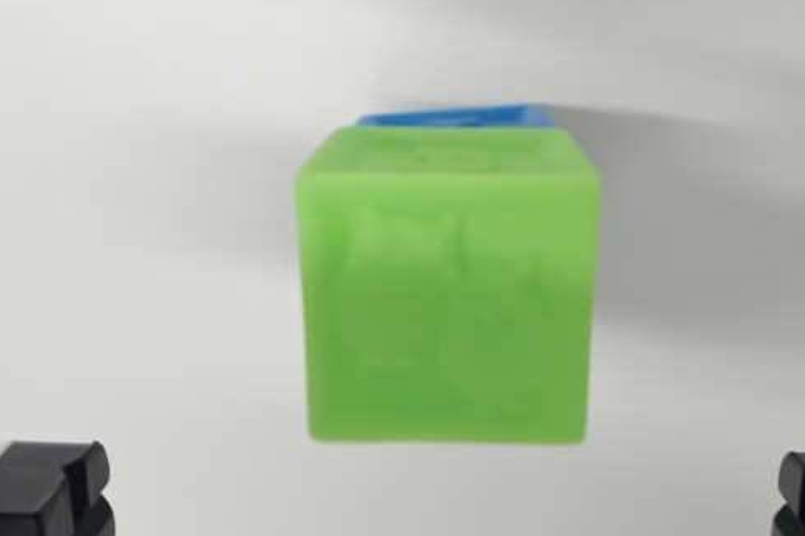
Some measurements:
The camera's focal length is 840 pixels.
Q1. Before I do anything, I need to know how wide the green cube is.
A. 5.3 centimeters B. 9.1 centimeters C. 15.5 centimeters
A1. A

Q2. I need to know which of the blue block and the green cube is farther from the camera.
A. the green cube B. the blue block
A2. B

